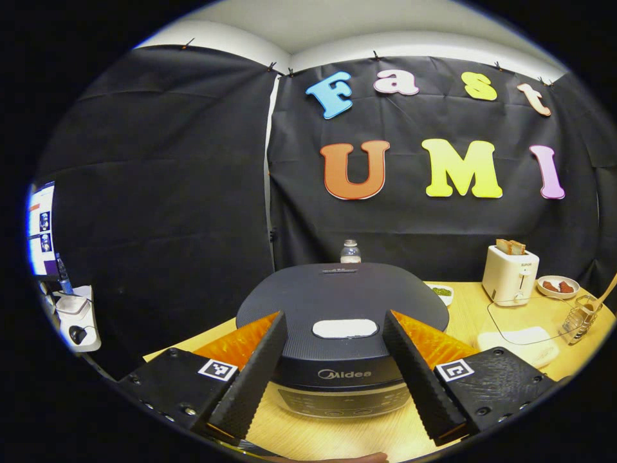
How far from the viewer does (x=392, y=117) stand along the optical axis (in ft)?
2.39

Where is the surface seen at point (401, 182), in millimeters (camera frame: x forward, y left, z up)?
(730, -359, 223)

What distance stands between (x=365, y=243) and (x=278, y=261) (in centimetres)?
45.6

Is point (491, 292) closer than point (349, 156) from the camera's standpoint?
Yes

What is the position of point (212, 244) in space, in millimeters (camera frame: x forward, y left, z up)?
(854, 434, -63)

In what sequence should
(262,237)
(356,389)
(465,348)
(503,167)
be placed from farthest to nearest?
(262,237) > (503,167) > (356,389) > (465,348)

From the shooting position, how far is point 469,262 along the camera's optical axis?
2.016 ft

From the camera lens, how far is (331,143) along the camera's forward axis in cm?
86.5

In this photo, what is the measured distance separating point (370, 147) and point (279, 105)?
0.64m

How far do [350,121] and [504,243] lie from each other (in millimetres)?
843

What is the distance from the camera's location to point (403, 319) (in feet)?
0.39

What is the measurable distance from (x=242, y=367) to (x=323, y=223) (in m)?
0.82

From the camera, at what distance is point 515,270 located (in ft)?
0.96

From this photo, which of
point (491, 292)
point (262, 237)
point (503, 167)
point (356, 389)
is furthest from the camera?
point (262, 237)

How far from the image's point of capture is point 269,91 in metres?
0.93

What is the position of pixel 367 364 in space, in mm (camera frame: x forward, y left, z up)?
(105, -34, -100)

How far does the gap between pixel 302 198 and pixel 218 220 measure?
40.1 cm

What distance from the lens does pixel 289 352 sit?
11.8cm

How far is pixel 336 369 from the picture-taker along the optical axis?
4.25 inches

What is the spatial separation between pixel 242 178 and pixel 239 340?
3.080 ft

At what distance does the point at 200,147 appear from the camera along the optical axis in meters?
0.77

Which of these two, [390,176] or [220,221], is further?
[220,221]

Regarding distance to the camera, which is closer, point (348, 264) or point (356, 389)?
point (356, 389)
